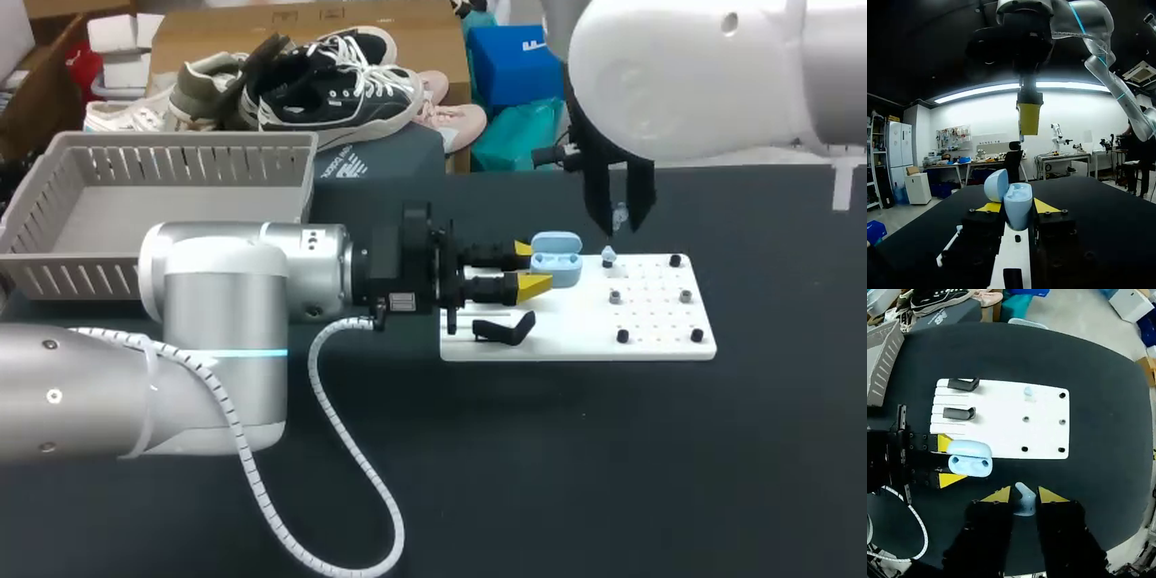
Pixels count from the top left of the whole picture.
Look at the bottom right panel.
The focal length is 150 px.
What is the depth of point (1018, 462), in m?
0.304
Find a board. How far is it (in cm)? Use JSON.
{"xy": [1001, 431], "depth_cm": 29.5}
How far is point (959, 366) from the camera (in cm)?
29.5
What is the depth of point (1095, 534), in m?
0.335
